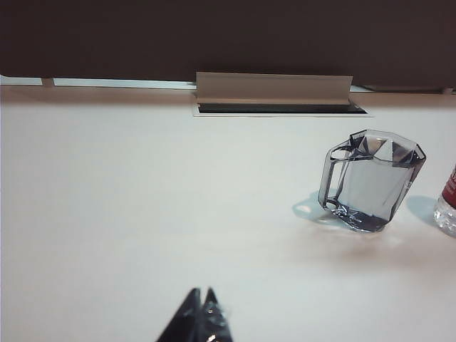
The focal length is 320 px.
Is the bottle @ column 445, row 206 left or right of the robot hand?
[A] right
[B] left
A

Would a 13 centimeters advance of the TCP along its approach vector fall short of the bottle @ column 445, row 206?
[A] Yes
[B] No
A

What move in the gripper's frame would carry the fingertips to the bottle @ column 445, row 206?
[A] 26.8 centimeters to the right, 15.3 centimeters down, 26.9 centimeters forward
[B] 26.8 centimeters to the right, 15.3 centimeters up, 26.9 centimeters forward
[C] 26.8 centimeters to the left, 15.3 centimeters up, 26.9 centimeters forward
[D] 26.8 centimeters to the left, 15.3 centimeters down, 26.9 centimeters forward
A

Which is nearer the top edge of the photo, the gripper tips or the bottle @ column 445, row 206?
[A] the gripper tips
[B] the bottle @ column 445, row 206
B

